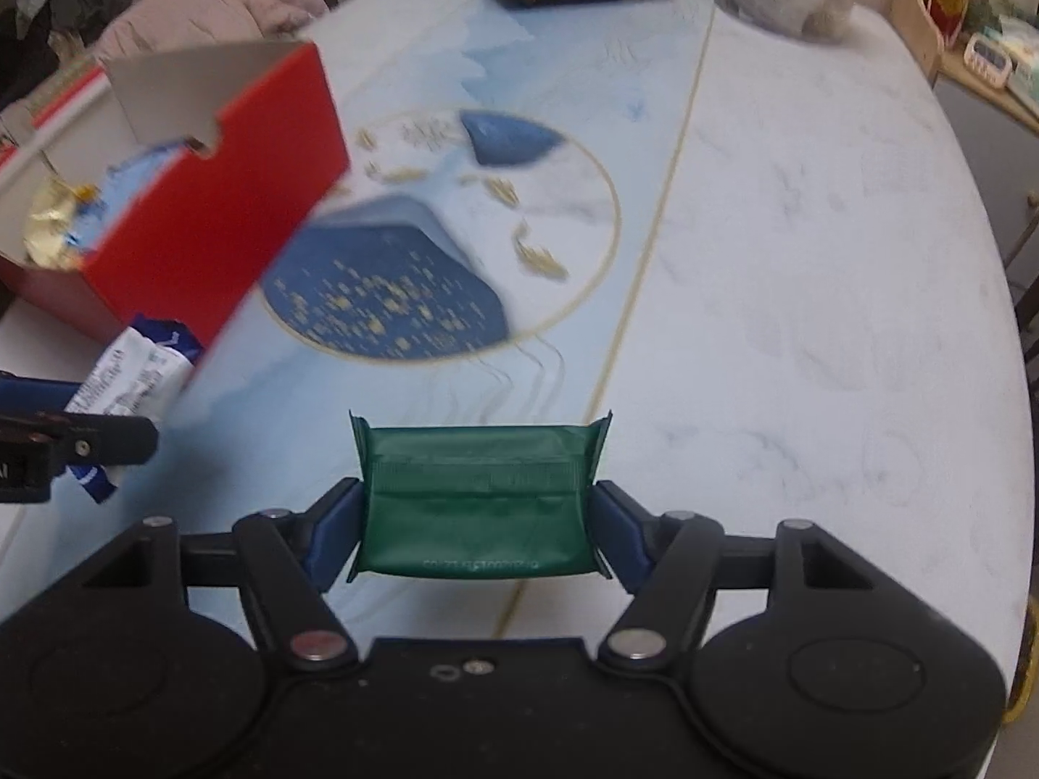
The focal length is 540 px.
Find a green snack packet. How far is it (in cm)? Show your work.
Location: (478, 497)
Edge pixels: (479, 426), (479, 579)
Size in pixels = 579 − 426 = 153 px
Real size ≈ 4.1 cm
Distance = focal length × real size / size in pixels = 540 × 4.1 / 153 = 14.5 cm
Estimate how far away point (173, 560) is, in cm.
7.2
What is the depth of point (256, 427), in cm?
26.3
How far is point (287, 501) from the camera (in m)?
0.240
